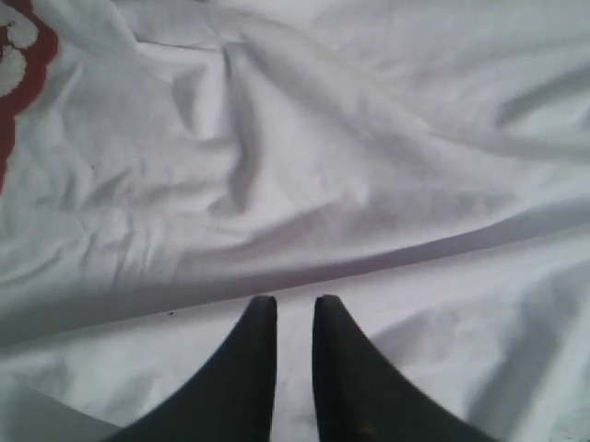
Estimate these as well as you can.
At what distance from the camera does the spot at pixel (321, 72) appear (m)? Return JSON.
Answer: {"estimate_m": 0.226}
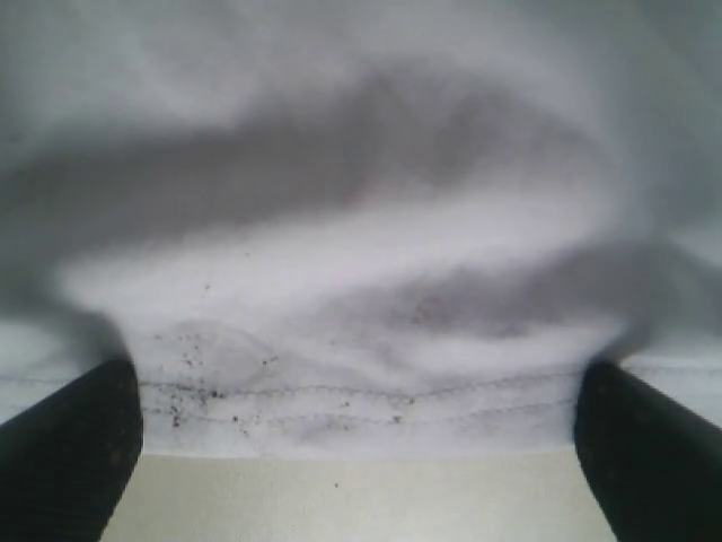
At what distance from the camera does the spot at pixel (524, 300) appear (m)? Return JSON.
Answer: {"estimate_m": 0.113}
